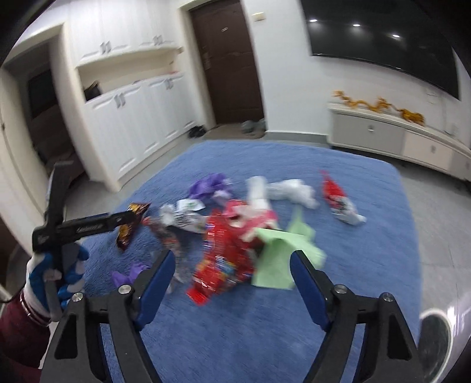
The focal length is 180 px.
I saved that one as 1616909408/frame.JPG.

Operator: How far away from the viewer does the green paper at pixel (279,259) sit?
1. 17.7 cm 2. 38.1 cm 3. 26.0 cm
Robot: 1
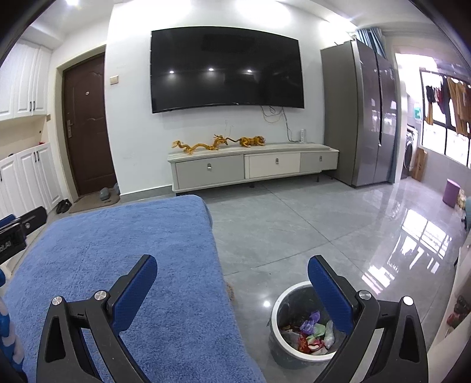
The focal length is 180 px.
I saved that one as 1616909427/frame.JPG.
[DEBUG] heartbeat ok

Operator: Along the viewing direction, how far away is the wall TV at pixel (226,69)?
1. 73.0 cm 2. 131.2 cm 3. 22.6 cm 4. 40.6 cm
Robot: 2
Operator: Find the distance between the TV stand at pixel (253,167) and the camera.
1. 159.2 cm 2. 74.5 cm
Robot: 1
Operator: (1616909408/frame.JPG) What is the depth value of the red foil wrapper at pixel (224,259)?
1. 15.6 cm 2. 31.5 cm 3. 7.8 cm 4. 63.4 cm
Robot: 1
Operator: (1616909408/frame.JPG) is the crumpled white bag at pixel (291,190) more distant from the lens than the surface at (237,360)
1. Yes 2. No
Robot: 1
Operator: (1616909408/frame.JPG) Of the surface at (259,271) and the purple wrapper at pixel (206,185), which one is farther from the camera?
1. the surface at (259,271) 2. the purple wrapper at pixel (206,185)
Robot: 2
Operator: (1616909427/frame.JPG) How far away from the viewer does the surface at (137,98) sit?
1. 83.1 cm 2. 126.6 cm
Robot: 2
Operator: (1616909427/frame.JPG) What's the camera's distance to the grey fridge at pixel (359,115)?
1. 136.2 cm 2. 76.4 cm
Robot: 1
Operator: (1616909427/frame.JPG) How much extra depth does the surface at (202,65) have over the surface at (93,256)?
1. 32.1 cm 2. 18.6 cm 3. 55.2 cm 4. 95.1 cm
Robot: 4
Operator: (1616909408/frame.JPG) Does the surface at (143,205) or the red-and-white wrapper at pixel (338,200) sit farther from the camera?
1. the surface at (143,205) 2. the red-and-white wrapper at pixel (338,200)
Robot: 1
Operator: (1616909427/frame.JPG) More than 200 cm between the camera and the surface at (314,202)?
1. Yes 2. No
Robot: 2
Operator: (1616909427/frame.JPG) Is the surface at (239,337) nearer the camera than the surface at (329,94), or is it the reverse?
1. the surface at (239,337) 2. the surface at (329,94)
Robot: 1
